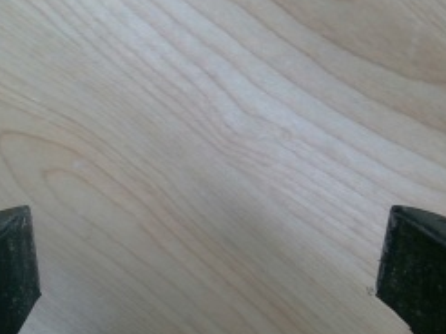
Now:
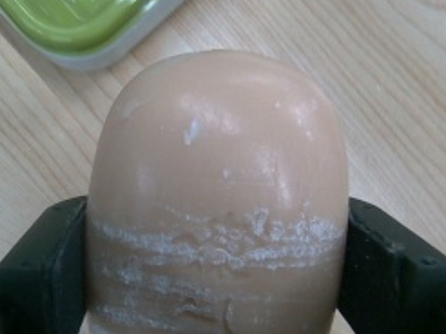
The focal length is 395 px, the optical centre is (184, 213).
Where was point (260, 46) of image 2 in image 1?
out of view
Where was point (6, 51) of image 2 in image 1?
out of view
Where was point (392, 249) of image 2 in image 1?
on the gripper
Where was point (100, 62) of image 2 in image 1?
out of view
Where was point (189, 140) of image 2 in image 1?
out of view
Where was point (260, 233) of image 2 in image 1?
out of view
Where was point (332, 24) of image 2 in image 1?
out of view
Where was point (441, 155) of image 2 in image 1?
out of view
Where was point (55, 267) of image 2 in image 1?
on the gripper
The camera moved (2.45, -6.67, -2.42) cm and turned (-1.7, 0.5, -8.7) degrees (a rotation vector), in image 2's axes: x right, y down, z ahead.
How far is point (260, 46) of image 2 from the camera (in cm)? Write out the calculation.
Same point in image 1: out of view, so can't triangulate
Depth ≈ 16.1 cm
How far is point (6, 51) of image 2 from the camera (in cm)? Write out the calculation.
Same point in image 1: out of view, so can't triangulate
Depth ≈ 15.9 cm
